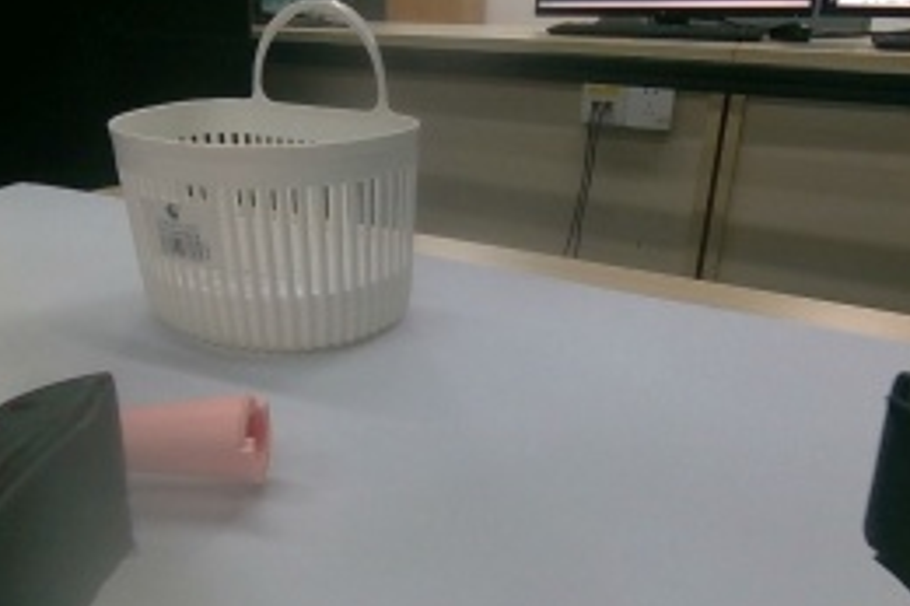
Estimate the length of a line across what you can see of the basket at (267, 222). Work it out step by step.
Actual size ≈ 13.9 cm
Opposite edges: (117, 162), (414, 162)
Apparent size = 414 − 117 = 297 px
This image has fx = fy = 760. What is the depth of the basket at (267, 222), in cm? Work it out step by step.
Distance from the camera = focal length × actual size / apparent size = 760 × 13.9 / 297 = 35.6 cm
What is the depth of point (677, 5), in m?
1.660
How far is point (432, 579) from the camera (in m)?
0.229
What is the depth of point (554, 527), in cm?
25.1
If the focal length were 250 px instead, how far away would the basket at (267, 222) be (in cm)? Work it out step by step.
Distance from the camera = focal length × actual size / apparent size = 250 × 13.9 / 297 = 11.7 cm
